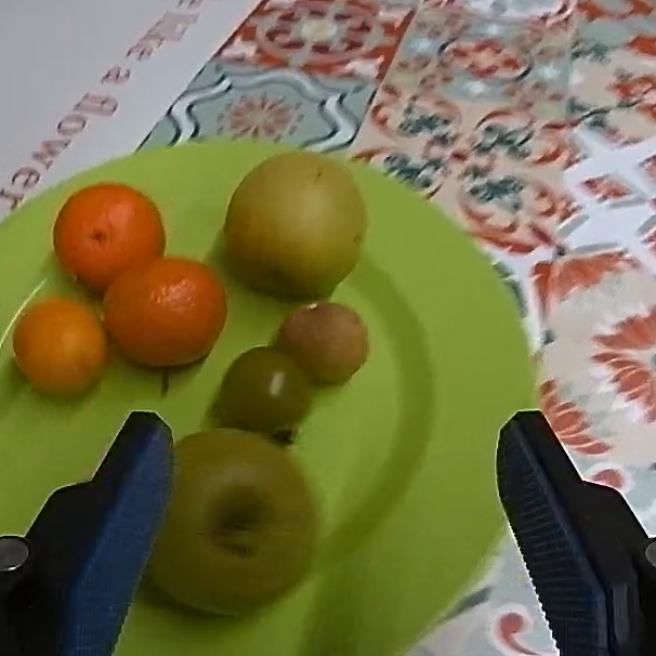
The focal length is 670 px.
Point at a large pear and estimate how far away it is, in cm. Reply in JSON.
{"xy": [297, 222], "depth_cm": 21.8}
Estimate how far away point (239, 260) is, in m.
0.23
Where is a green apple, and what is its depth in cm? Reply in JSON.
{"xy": [232, 523], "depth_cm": 15.4}
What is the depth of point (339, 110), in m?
0.33
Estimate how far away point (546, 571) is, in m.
0.09
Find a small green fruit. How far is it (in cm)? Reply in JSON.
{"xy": [264, 390], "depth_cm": 19.4}
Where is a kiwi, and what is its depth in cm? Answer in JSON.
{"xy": [324, 341], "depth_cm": 20.7}
